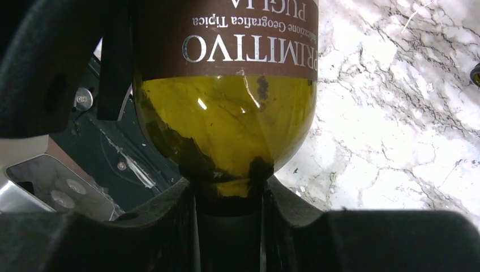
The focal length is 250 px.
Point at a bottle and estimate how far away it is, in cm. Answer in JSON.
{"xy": [225, 54], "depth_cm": 8.9}
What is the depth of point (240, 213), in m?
0.111
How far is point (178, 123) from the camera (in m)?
0.095
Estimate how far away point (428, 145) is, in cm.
29.5
